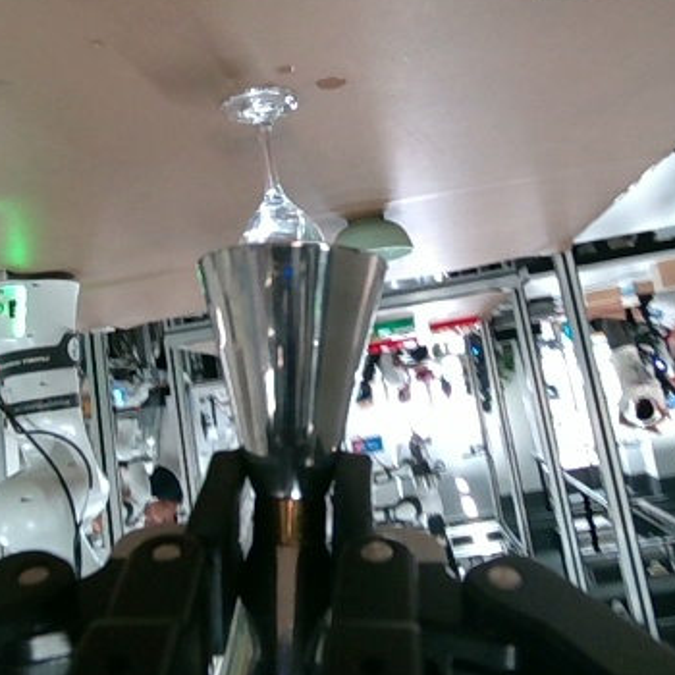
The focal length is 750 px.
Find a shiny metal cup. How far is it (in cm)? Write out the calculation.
Pixel: (294, 305)
Edge pixels: (287, 246), (334, 451)
Size in the image = sqrt((334 - 287)**2 + (451 - 246)**2) = 210 px
Physical size ~ 4.2 cm
Distance from the camera = focal length * physical size / size in the image = 750 * 4.2 / 210 = 15.0 cm
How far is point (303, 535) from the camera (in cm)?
14.0
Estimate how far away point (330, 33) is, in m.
0.552
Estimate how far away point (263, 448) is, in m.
0.144
